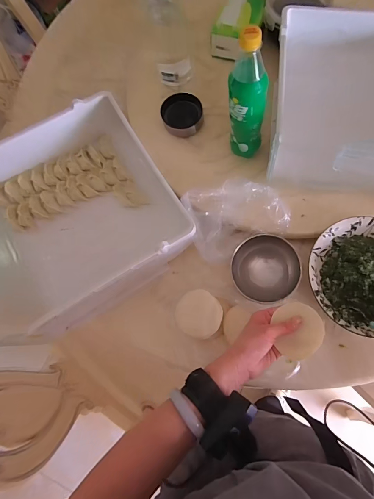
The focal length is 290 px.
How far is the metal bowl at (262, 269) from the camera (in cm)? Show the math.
Edge pixels: (230, 269), (301, 269)
True size ≈ 13.2 cm
Apparent size = 301 − 230 = 71 px
Depth = focal length × true size ÷ apparent size = 290 × 13.2 ÷ 71 = 53.9 cm
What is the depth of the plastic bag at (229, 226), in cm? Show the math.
Edge pixels: (194, 240), (289, 211)
True size ≈ 18.8 cm
Apparent size = √((289 − 194)² + (240 − 211)²) = 99 px
Depth = focal length × true size ÷ apparent size = 290 × 18.8 ÷ 99 = 55.1 cm
